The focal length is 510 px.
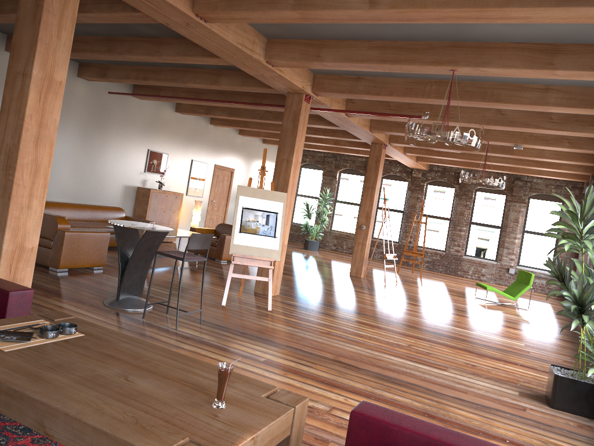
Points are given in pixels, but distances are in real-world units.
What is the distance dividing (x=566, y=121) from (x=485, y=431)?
5271mm

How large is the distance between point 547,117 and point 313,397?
580 centimetres

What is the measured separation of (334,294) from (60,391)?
7.05 metres

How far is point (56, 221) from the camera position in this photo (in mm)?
7007

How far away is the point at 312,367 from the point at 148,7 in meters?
3.75

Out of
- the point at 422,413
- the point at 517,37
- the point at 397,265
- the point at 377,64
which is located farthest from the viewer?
the point at 397,265

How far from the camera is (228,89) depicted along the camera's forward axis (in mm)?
8515

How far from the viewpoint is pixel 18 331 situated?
266 centimetres

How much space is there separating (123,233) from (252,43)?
265 centimetres

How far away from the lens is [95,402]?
205 cm

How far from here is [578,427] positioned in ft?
14.1

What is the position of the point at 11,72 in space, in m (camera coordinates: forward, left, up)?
(3.83, 2.13, 0.94)

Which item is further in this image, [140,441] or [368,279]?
[368,279]

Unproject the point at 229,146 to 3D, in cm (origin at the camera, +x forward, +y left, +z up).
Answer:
(1475, 194, 152)

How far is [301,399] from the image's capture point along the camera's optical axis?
8.01ft

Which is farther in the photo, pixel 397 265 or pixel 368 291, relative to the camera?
pixel 397 265

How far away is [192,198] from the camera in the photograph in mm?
13576

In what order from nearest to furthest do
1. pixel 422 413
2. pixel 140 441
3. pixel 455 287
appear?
pixel 140 441
pixel 422 413
pixel 455 287

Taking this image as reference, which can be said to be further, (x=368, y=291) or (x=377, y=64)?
(x=368, y=291)

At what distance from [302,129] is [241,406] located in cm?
593

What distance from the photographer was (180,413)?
2.08 m

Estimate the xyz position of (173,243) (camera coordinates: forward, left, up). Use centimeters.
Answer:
(1226, 294, -106)

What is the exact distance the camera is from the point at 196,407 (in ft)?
7.06
